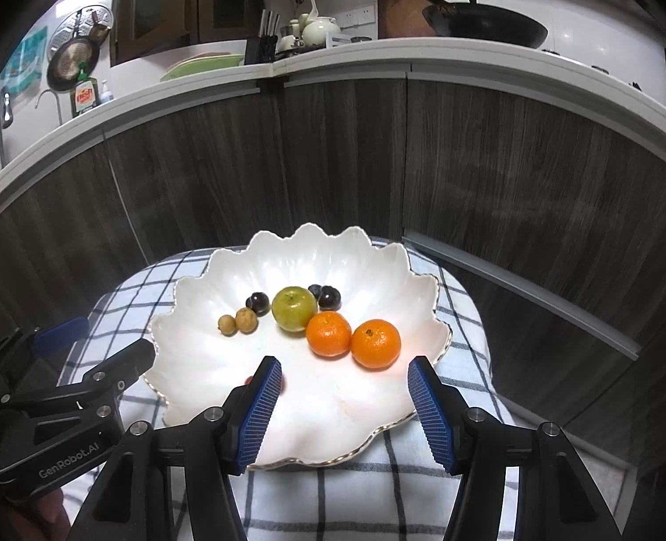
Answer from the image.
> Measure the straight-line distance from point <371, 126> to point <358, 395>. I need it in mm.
About 472 millimetres apart.
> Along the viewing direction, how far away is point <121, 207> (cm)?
It's roughly 44.2 centimetres from the lens.
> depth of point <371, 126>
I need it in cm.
Roughly 47.8 centimetres.
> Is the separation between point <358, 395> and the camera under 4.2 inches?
No
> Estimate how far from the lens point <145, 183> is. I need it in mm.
Close to 469 millimetres.
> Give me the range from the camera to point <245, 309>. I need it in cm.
I'd estimate 28.8 centimetres.
